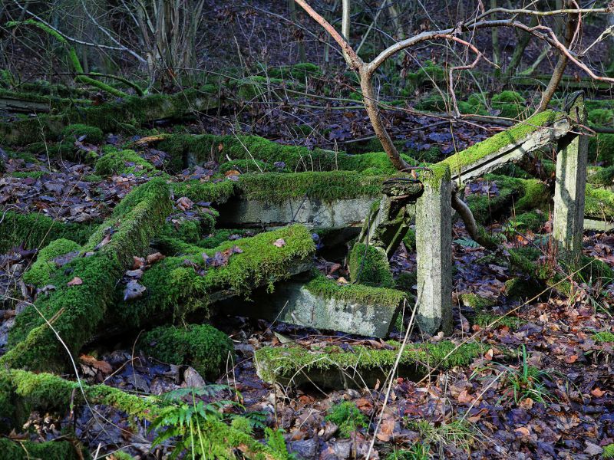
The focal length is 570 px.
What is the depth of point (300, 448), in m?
3.39
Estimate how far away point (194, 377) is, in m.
3.92
